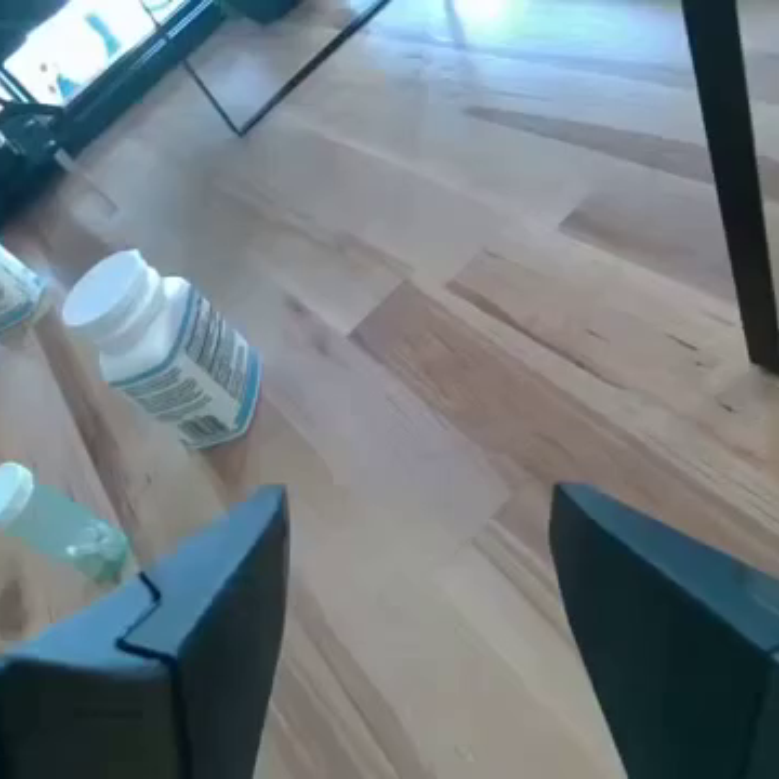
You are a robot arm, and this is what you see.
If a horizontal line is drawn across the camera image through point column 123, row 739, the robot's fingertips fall above it.
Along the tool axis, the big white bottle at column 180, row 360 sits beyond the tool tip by 0.17m.
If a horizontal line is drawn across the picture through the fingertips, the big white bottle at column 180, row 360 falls above it.
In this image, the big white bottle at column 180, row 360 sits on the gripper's left.
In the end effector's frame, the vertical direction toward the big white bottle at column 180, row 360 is down.
